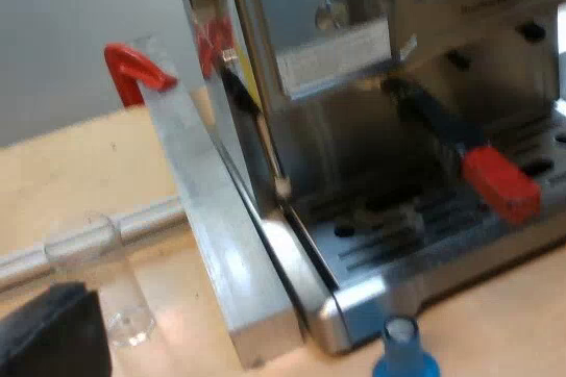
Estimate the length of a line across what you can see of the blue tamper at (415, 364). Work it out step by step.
Actual span ≈ 4.4 cm
Edge pixels: (378, 361), (438, 366)
Apparent span = √((438 - 378)² + (366 - 361)²) = 60 px
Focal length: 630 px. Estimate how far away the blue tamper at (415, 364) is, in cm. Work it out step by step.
Depth = focal length · actual span / apparent span = 630 · 4.4 / 60 = 46.2 cm
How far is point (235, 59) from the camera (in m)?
0.396
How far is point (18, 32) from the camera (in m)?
0.872
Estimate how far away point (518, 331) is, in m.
0.494
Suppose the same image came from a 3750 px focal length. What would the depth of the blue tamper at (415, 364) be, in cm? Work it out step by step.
Depth = focal length · actual span / apparent span = 3750 · 4.4 / 60 = 275.0 cm
